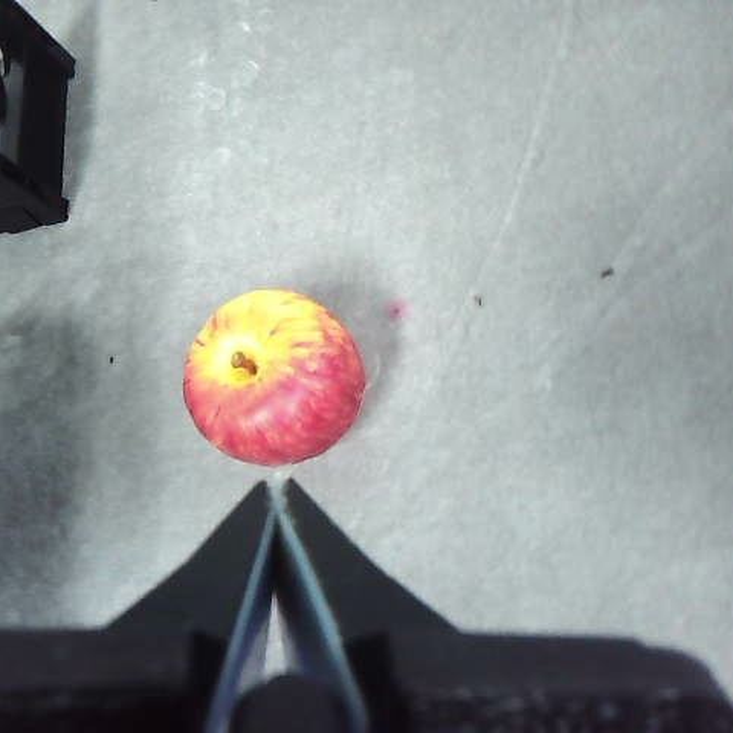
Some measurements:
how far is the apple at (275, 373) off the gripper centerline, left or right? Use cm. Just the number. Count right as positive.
-0.1
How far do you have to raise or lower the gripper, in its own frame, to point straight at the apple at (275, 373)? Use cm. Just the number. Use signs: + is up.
-2.8
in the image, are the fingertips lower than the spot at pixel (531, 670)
no
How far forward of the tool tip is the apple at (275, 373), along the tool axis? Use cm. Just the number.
13.5
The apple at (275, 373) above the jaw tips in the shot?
yes
